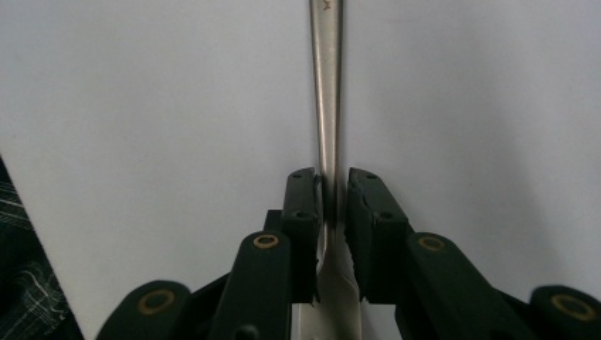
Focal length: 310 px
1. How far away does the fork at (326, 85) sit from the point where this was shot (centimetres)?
In camera coordinates, the fork at (326, 85) has a depth of 11.0 cm.
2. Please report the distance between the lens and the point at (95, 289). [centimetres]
Measured from the camera, the point at (95, 289) is 12.0 cm away.
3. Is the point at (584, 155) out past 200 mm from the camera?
no
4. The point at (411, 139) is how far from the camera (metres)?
The camera sees the point at (411, 139) at a depth of 0.112 m.
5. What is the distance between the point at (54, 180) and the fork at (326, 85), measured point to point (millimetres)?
Measured in 3D, the distance from the point at (54, 180) to the fork at (326, 85) is 111 mm.
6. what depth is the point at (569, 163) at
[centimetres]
Seen from the camera, the point at (569, 163) lies at a depth of 11.0 cm.
